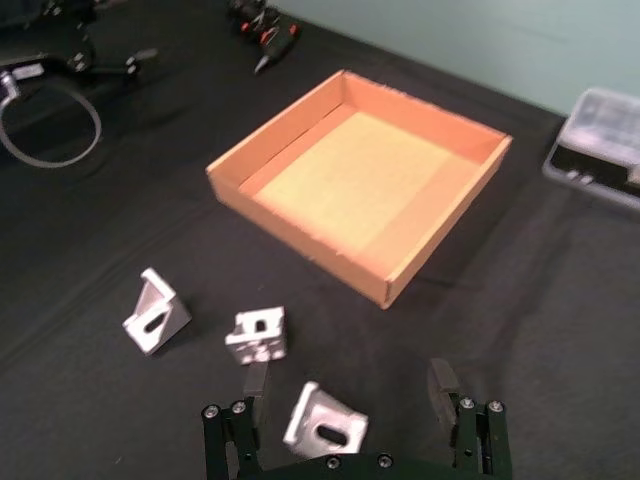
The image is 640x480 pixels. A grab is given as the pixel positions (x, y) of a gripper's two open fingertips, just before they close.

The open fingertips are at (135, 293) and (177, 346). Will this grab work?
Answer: Yes

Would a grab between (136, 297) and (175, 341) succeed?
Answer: Yes

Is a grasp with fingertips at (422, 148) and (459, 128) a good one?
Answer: Yes

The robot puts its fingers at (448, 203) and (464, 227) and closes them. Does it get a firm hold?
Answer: No

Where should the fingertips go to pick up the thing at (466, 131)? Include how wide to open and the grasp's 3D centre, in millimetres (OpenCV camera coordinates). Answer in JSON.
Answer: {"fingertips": [[436, 215], [464, 230]], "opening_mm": 28, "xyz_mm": [115, -16, 345]}

